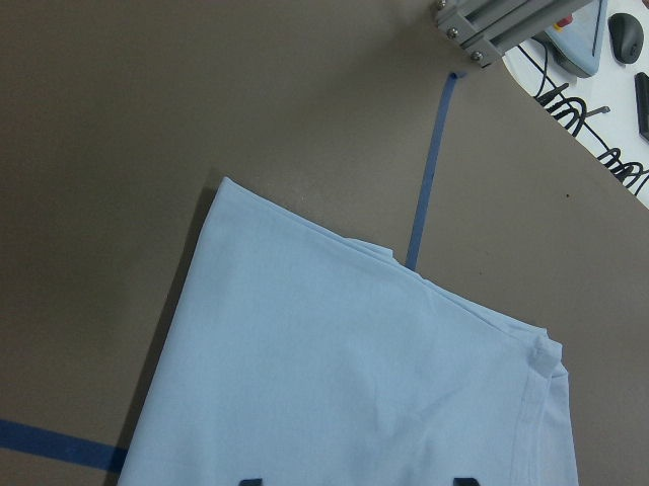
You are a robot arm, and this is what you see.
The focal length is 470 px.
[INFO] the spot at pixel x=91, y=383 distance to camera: 21.0 cm
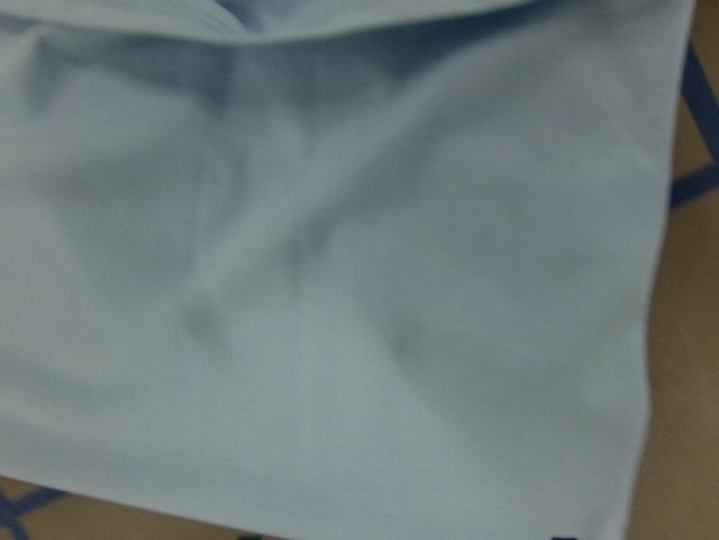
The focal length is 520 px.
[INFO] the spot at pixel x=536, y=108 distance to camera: 20.8 cm
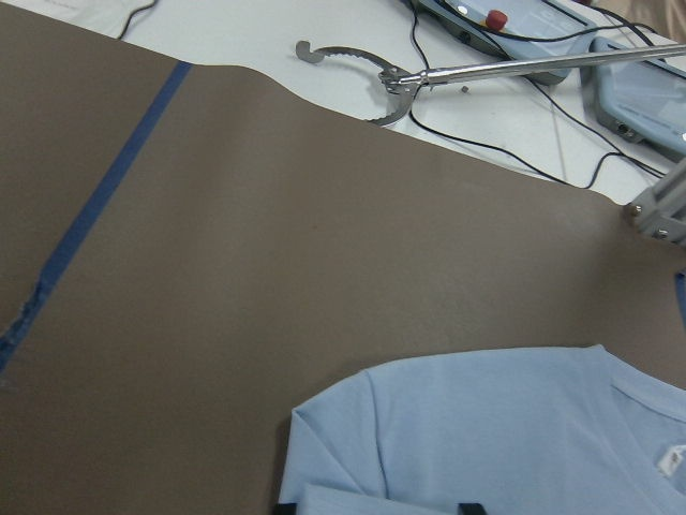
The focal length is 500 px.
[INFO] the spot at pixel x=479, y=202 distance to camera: 36.5 cm
